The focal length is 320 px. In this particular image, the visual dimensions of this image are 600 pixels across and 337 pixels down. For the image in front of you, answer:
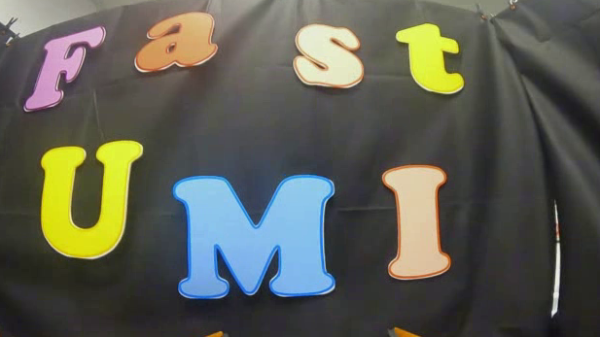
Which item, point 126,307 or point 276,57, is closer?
point 126,307

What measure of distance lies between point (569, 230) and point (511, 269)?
0.194m

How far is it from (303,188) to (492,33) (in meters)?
0.857

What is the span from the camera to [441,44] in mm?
792

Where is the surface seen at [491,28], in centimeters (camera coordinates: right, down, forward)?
(63.0, -56.2, 79.9)

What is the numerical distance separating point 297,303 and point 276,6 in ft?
2.945

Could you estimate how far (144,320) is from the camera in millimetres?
563

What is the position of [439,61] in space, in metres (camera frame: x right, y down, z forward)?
(0.388, -0.356, 0.774)

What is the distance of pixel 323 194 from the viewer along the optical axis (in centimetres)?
66.7

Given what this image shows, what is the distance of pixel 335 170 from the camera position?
2.240 ft

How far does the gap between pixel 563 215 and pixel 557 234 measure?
0.221 feet

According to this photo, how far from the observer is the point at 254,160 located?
673mm

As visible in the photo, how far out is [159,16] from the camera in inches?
29.91

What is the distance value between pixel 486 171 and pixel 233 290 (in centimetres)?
69.5

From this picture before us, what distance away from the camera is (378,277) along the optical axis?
24.85 inches

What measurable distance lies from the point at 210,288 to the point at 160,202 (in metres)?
0.241

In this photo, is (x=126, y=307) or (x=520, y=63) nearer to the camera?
(x=126, y=307)

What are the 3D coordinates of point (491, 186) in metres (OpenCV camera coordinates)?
(0.486, 0.039, 0.682)

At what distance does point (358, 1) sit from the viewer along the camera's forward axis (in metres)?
0.832

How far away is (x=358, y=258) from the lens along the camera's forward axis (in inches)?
25.17
